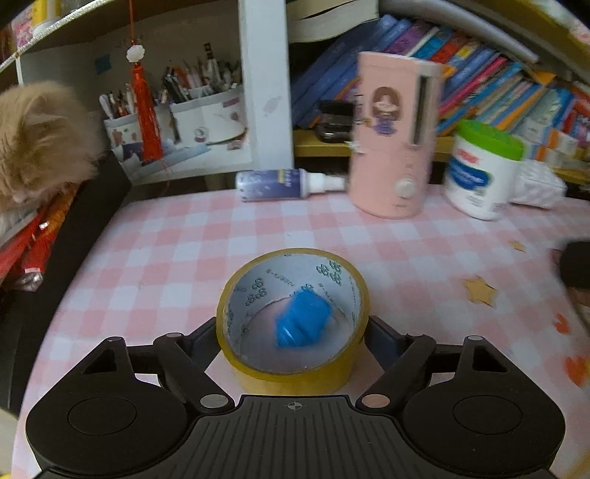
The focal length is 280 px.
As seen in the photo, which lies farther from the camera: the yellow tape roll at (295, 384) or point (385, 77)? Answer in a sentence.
Point (385, 77) is deeper.
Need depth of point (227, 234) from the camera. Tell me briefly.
Roughly 25.7 centimeters.
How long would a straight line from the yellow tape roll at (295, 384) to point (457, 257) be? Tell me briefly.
approx 20.0 centimeters
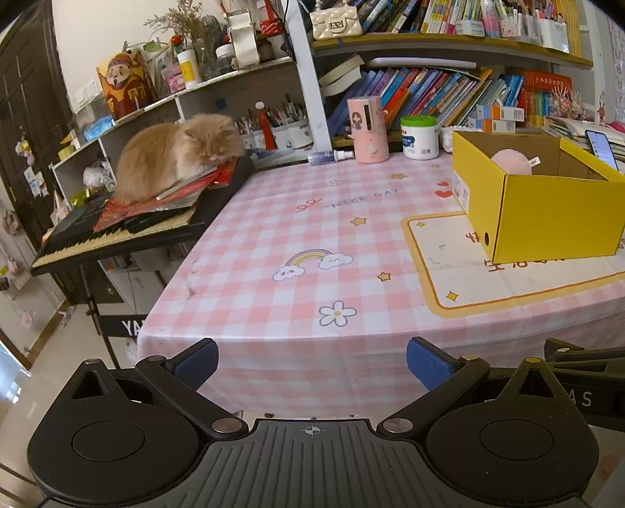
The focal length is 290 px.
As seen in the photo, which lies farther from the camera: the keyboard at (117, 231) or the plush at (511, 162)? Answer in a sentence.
The keyboard is deeper.
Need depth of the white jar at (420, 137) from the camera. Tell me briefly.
Roughly 59.9 centimeters.
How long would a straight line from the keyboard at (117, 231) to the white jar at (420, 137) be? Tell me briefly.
approx 80.4 centimeters
